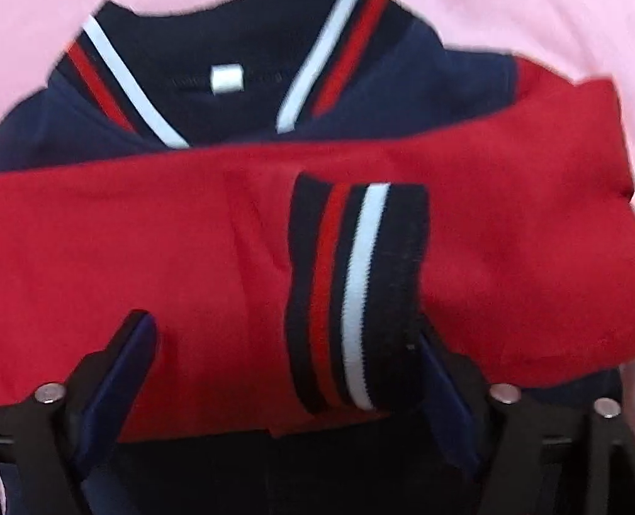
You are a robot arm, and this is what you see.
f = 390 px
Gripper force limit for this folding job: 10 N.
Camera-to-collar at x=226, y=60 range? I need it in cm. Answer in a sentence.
The collar at x=226, y=60 has a depth from the camera of 16.0 cm.

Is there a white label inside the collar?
Yes, there is a small white label inside the collar.

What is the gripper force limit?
10 N

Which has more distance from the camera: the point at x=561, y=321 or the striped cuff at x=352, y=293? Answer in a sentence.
Looking at the striped cuff at x=352, y=293 and the point at x=561, y=321, the one further back is the point at x=561, y=321.

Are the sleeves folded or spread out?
The sleeves are folded across the front of the jacket.

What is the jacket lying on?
The jacket is lying on a pink surface.

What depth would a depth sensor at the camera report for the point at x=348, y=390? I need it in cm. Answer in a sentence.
The distance between the lens and the point at x=348, y=390 is 11.4 cm.

